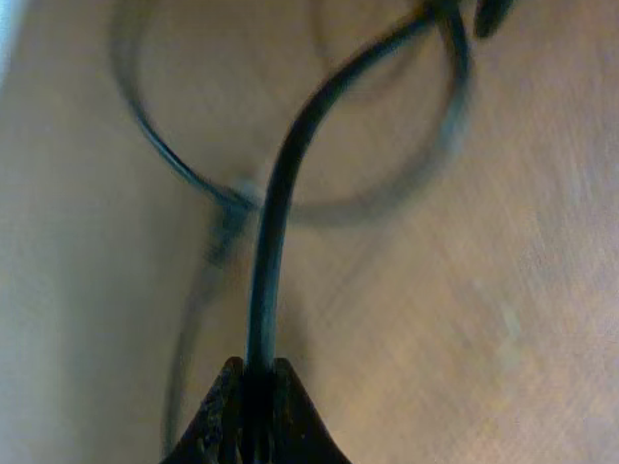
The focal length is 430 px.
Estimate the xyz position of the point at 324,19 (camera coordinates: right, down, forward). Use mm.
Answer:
(8, -117, 238)

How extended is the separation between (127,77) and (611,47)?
28.7 centimetres

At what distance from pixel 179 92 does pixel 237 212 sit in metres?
0.099

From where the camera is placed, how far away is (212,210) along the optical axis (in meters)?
0.262

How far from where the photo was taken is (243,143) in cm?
25.6

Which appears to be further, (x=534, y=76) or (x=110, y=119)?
(x=110, y=119)

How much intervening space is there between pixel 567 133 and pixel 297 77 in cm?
13.3

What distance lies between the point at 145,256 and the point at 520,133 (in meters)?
0.230

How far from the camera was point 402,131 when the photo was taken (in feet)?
0.702

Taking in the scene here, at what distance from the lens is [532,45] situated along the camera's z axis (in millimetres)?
192

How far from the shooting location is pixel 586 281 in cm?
17.8

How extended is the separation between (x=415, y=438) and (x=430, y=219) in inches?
3.91

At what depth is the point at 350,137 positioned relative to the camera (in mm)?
226

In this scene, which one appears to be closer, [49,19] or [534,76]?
[534,76]

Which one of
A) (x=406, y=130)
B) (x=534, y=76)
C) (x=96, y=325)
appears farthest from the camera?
(x=96, y=325)

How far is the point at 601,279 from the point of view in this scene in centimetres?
17.6

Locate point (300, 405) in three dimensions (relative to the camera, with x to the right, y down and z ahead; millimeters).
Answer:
(-2, 29, 72)

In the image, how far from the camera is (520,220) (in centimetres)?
19.0

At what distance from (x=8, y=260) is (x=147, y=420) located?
215 mm

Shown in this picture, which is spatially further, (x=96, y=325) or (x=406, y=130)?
(x=96, y=325)

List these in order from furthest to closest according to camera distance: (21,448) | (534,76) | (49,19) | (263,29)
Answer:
(49,19), (21,448), (263,29), (534,76)

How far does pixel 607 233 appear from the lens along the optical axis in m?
0.176

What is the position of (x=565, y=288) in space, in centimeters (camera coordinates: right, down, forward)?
(10.0, 2.2, 18.1)
